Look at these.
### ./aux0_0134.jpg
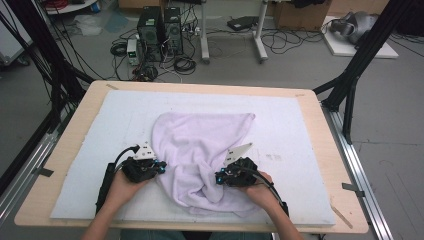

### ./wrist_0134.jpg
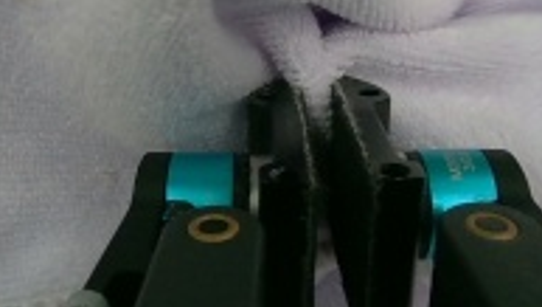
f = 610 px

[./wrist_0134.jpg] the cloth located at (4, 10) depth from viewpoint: 9.1 centimetres
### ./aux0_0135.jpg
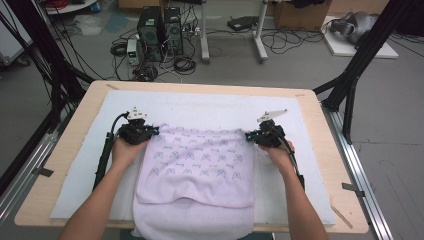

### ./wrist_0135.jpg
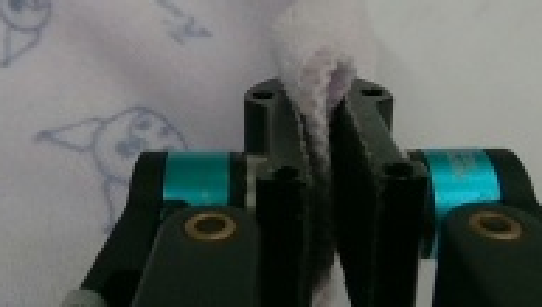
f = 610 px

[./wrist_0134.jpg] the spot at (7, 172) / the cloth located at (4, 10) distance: 2.8 centimetres
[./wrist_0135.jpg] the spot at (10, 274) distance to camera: 11.5 centimetres
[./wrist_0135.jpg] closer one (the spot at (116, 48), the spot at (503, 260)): the spot at (503, 260)
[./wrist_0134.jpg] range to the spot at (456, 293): 6.8 centimetres
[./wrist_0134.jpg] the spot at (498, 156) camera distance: 8.6 centimetres
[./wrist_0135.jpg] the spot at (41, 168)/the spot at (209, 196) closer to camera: the spot at (209, 196)
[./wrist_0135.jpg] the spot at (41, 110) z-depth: 13.8 centimetres
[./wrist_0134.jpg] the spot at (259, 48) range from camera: 11.2 centimetres
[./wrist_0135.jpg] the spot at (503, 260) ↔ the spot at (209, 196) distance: 3.8 centimetres
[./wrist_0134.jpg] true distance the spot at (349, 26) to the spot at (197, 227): 7.0 centimetres
